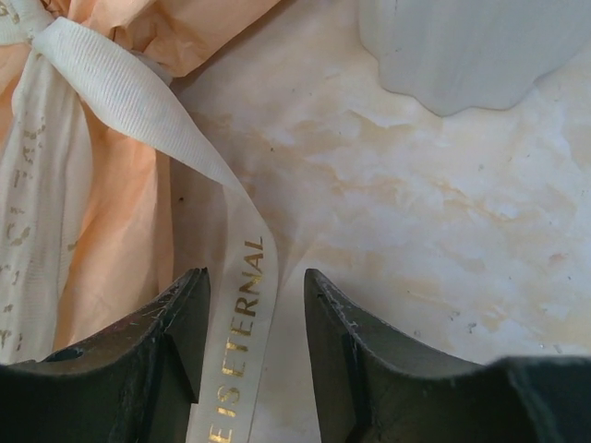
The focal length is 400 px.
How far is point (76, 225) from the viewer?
0.118 meters

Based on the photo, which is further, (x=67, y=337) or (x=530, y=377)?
(x=67, y=337)

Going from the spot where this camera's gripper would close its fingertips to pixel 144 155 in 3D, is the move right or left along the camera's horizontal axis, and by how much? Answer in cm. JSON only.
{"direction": "left", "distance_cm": 3.4}

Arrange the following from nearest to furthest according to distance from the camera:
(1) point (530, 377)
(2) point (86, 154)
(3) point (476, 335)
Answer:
(1) point (530, 377) < (2) point (86, 154) < (3) point (476, 335)

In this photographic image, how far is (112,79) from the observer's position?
0.116 m

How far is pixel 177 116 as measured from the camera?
12.8cm

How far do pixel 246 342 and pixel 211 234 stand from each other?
0.162 ft

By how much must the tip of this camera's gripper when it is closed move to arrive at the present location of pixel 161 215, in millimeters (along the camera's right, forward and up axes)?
(-30, -14, 24)

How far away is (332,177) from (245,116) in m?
0.051

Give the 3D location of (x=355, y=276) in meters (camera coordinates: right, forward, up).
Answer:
(0.024, 0.163, -0.022)

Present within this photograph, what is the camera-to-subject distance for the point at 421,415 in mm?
49

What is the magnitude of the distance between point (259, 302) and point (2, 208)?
0.328ft

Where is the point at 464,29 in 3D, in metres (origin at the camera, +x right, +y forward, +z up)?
(0.047, 0.116, 0.055)

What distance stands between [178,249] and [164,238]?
0.136 feet

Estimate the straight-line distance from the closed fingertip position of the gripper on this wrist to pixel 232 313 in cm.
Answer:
3.0

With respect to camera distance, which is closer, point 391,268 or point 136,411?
point 136,411

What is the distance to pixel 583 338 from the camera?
0.478 feet

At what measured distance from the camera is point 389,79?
16.5 centimetres

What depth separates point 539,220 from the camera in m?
0.155

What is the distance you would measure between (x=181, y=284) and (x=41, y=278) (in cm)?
3.9

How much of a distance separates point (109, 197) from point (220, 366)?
0.085 meters

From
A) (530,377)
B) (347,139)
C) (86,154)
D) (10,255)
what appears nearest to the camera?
(530,377)

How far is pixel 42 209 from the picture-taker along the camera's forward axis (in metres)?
0.107

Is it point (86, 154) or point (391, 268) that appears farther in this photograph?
point (391, 268)

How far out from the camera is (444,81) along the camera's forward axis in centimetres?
14.7

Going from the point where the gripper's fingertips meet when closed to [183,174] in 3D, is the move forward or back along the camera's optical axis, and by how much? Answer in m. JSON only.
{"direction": "forward", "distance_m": 0.037}

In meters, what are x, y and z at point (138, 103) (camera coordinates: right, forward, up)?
(-0.048, 0.119, 0.036)
